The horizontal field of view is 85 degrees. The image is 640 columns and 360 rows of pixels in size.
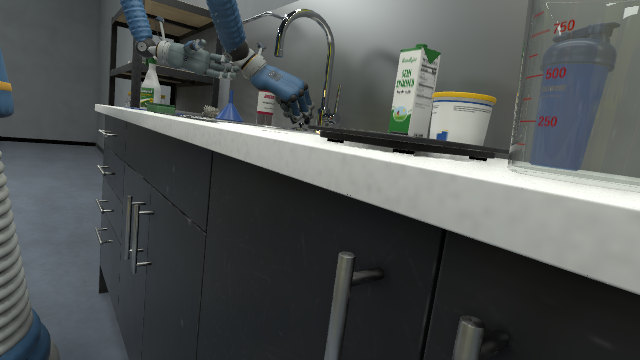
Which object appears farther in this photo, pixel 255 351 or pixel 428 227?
pixel 255 351

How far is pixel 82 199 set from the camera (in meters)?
3.280

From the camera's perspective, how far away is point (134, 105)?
1.794 m

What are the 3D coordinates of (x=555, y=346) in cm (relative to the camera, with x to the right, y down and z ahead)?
(11.9, 8.4, 17.7)

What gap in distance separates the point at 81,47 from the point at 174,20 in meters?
6.089

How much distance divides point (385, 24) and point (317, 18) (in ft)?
0.671

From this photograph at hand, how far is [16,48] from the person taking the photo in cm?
623.2

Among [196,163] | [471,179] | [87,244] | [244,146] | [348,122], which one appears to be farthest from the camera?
[87,244]

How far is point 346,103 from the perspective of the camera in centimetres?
116.6

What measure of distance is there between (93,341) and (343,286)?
1.544 metres

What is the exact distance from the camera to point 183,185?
0.664m

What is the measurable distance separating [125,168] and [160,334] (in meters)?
0.612

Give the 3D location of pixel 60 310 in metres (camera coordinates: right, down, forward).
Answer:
(-1.140, 0.574, 1.535)

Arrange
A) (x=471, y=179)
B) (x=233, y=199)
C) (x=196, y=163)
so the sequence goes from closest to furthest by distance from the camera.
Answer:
(x=471, y=179) → (x=233, y=199) → (x=196, y=163)

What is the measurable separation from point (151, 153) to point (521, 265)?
87.1cm

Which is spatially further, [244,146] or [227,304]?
[227,304]

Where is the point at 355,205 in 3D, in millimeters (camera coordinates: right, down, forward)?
(30, 21, 293)

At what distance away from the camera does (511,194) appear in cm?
15.6

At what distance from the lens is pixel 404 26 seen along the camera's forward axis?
0.979 meters

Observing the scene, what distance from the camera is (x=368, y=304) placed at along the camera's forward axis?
0.918ft

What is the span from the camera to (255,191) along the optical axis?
1.423ft

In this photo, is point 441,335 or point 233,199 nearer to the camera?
point 441,335

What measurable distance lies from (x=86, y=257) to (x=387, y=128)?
2.007 metres
